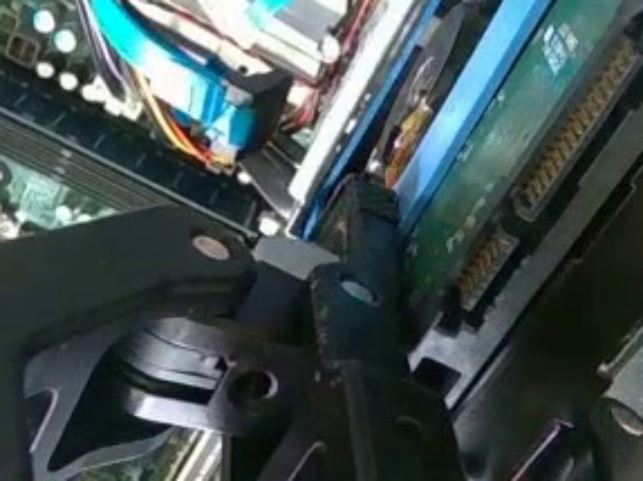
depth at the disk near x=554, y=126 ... 120 mm
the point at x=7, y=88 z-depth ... 337 mm
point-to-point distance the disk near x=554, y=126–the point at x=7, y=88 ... 264 mm
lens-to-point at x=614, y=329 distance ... 125 mm
